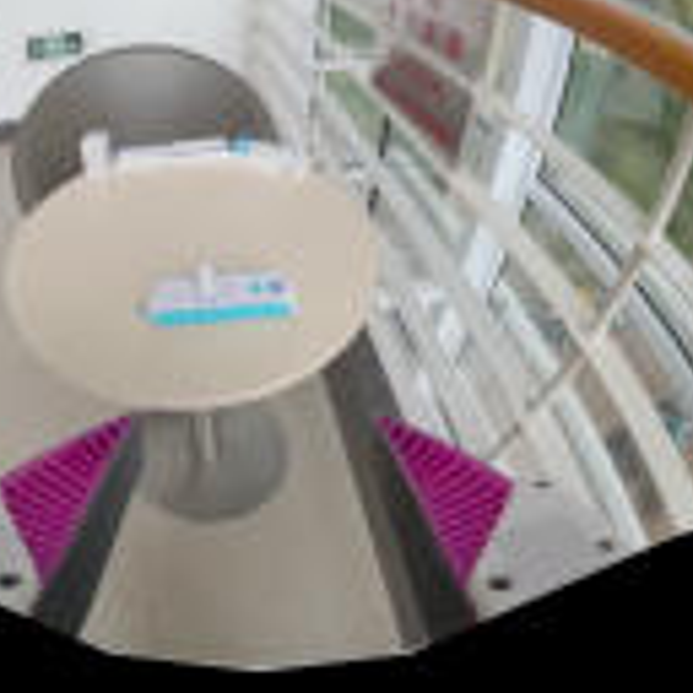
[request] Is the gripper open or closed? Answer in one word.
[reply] Open
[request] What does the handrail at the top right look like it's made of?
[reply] Wood
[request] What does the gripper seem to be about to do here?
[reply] It seems to be approaching the table to handle the white and blue object on it.
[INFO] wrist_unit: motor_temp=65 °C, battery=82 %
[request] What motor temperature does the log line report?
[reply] The log line reports a motor temperature of 65 °C.
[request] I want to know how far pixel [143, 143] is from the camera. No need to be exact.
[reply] That's 1270 millimetres.
